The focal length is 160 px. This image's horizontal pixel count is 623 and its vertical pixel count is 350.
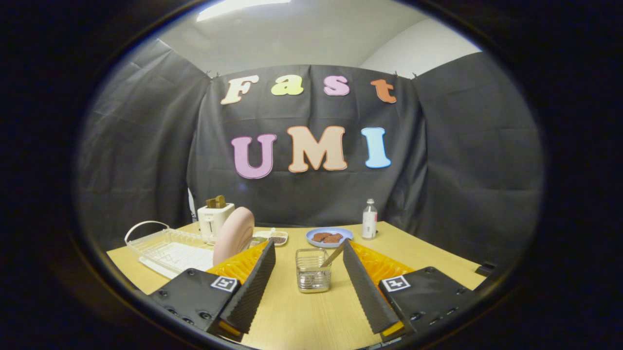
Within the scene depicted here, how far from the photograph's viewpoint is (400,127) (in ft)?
3.32

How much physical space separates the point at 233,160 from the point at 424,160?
1352 mm

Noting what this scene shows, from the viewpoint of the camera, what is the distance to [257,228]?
81.1 cm

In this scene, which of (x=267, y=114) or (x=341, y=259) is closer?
(x=341, y=259)

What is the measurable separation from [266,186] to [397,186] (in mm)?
885

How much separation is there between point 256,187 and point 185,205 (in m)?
0.52

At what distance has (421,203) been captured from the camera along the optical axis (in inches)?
39.13

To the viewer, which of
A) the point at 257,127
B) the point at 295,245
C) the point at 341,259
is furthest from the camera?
the point at 257,127

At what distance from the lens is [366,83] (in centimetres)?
100.0

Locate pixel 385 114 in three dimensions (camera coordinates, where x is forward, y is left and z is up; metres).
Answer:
(1.018, -0.525, 0.576)

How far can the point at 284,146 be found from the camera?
3.184 ft

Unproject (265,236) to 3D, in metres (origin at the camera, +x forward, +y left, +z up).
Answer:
(0.664, 0.231, -0.289)

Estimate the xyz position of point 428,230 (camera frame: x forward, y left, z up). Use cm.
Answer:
(90.4, -82.9, -41.5)

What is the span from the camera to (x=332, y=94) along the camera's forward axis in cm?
98.5

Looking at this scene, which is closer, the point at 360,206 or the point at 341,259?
the point at 341,259

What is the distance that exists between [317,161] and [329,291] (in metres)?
0.84

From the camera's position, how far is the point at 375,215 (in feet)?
2.13

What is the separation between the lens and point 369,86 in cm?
100.1

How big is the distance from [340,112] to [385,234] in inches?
36.22

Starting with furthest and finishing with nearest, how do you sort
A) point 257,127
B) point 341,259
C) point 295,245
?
point 257,127 → point 295,245 → point 341,259

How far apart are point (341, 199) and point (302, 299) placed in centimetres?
80.0

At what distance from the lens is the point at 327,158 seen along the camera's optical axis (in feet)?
3.32

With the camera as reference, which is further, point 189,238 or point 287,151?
point 287,151
